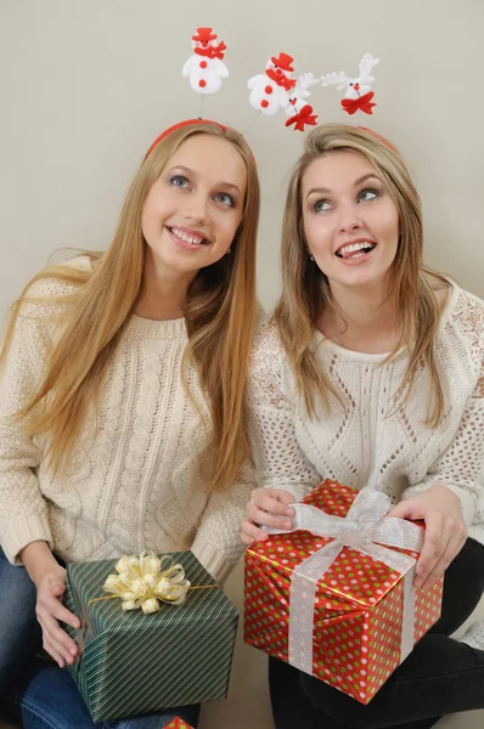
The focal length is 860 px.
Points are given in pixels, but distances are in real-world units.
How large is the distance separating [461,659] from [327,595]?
37 cm

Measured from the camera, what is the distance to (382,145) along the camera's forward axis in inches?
64.1

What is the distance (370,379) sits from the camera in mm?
1720

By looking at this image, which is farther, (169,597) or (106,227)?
(106,227)

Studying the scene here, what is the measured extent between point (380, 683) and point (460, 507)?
1.26 feet

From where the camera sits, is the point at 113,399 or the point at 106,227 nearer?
the point at 113,399

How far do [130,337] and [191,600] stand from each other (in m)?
0.55

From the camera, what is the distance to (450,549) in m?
1.49

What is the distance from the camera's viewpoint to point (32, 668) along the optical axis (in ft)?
5.57

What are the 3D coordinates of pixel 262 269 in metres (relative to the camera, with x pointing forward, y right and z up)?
(2.10, 0.05, 0.23)

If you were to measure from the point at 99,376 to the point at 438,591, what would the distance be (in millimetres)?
758

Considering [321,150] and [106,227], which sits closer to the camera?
[321,150]

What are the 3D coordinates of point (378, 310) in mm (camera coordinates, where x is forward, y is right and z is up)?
(1725, 275, 109)

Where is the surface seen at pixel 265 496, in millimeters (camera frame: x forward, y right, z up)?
(1555, 43, -239)

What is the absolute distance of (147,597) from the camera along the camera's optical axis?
4.55 feet

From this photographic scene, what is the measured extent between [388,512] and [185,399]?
1.54 feet

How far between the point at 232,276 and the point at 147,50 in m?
0.61

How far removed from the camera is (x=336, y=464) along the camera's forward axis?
5.77 feet

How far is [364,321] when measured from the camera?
1.73 metres

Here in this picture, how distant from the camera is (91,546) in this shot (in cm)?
176

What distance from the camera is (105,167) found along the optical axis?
2.04 m

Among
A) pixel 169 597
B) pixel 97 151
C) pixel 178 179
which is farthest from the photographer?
pixel 97 151

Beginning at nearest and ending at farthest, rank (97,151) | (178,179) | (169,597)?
1. (169,597)
2. (178,179)
3. (97,151)
